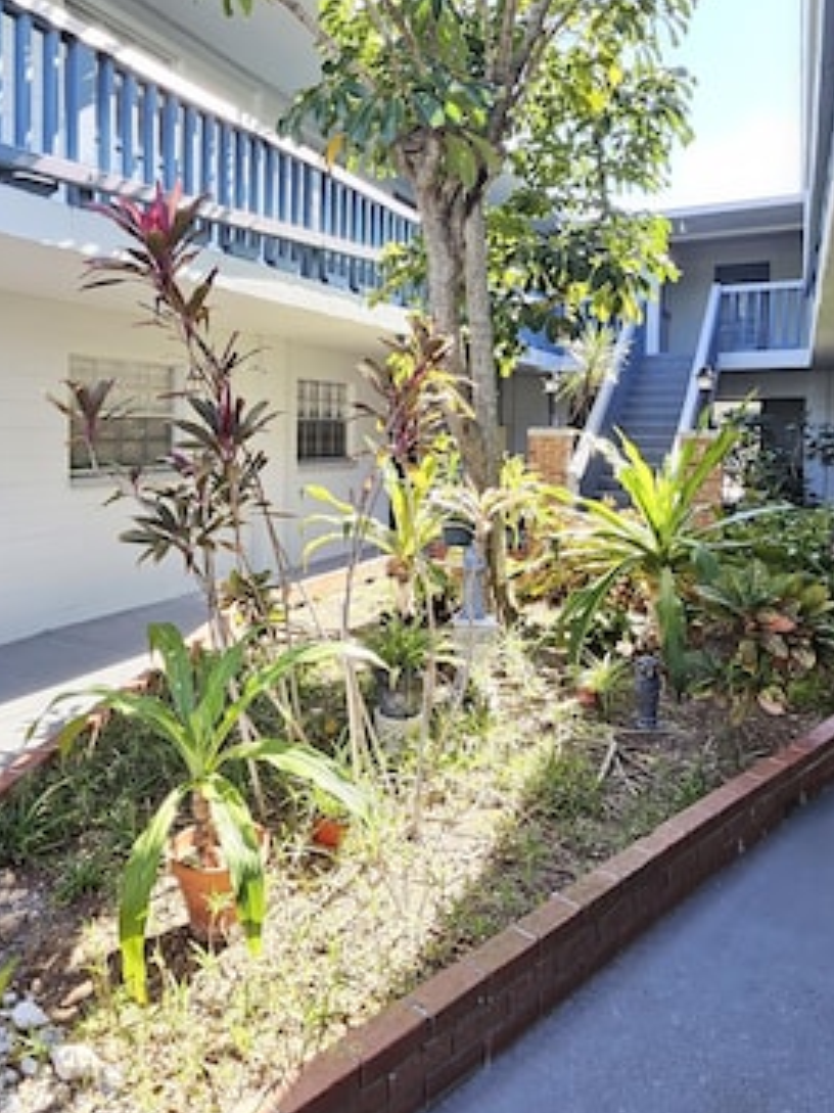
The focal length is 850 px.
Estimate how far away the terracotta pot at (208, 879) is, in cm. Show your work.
Edges: (184, 828), (224, 944)
Physical span ≈ 34.5 cm
Apparent span = sqrt((224 - 184)^2 + (944 - 828)^2) = 123 px
Depth = focal length * physical span / apparent span = 850 * 34.5 / 123 = 238.4 cm
